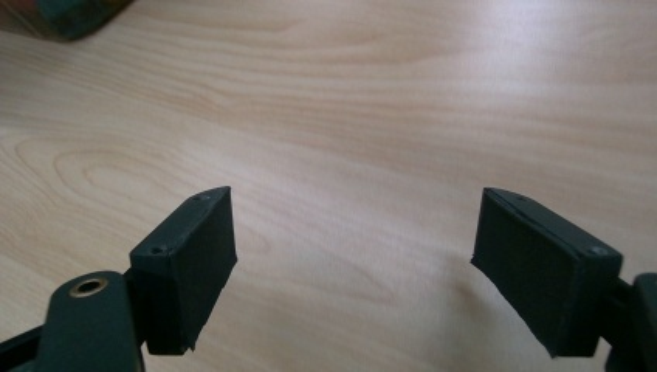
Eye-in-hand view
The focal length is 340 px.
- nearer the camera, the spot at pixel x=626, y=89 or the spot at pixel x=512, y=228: The spot at pixel x=512, y=228
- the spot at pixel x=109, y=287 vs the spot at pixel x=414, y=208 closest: The spot at pixel x=109, y=287
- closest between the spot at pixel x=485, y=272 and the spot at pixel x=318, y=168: The spot at pixel x=485, y=272
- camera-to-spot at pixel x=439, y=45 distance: 17 cm
